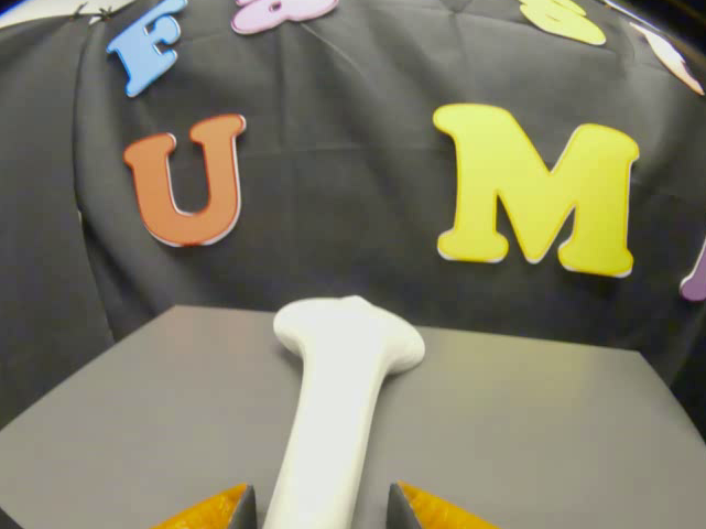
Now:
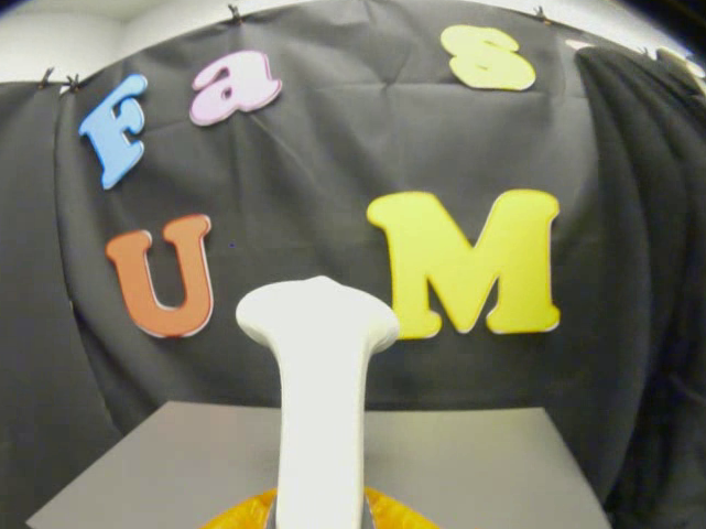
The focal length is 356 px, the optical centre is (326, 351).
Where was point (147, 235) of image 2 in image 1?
[171, 137]
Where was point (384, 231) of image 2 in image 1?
[452, 139]
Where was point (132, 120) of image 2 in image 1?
[167, 33]
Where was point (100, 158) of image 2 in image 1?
[127, 69]
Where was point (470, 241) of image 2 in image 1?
[547, 165]
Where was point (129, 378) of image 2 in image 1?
[136, 291]
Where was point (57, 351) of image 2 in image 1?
[59, 267]
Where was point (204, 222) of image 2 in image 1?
[238, 121]
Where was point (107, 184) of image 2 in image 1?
[132, 92]
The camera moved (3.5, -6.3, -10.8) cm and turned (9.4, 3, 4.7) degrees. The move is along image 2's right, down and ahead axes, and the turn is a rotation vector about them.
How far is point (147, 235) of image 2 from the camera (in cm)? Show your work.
Match in image 1: (171, 137)
Lens distortion: too large to triangulate
Depth ≈ 65.9 cm
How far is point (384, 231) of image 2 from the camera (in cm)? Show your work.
Match in image 1: (452, 139)
Lens distortion: too large to triangulate
Depth ≈ 59.9 cm
